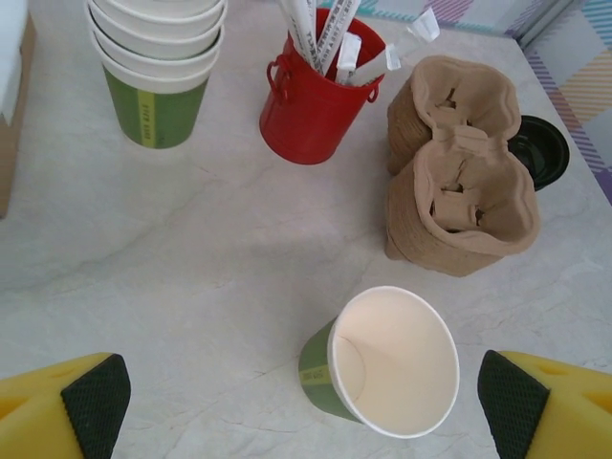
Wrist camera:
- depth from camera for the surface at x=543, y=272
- 0.454 meters
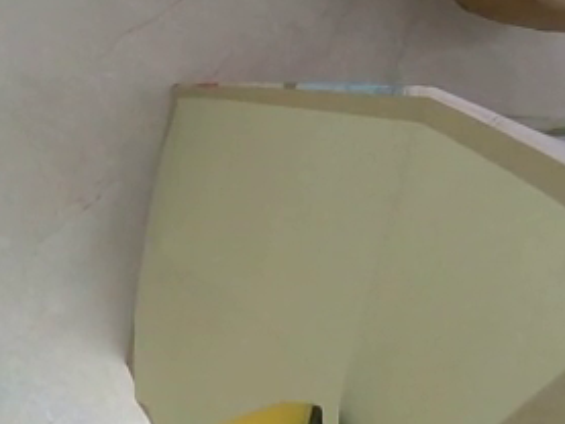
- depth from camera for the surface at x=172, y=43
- 0.307 meters
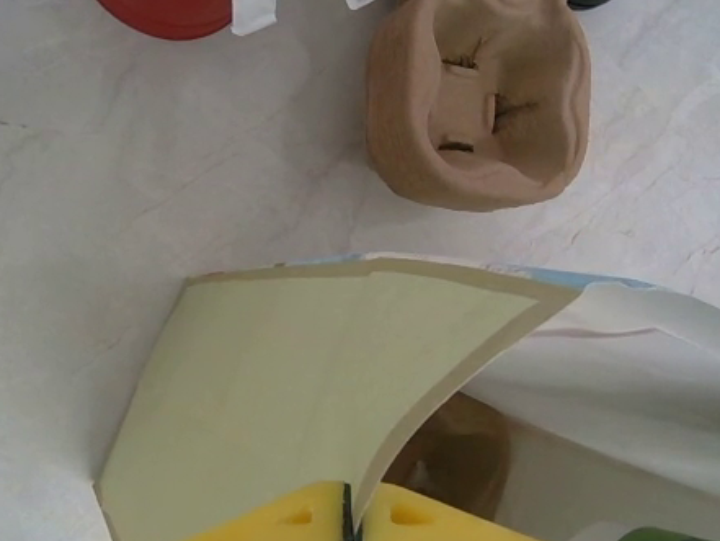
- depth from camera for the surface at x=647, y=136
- 0.467 meters
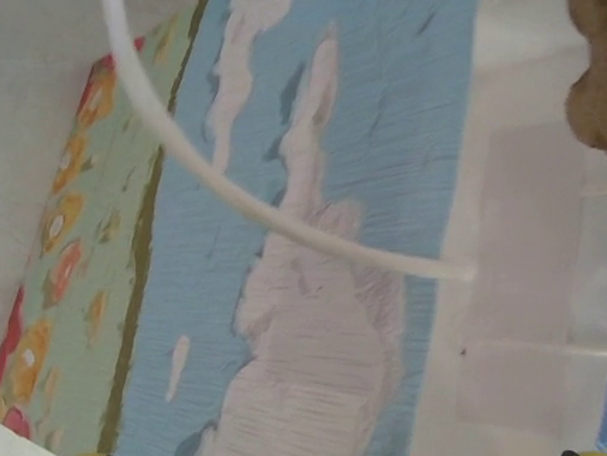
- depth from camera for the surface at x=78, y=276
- 0.251 meters
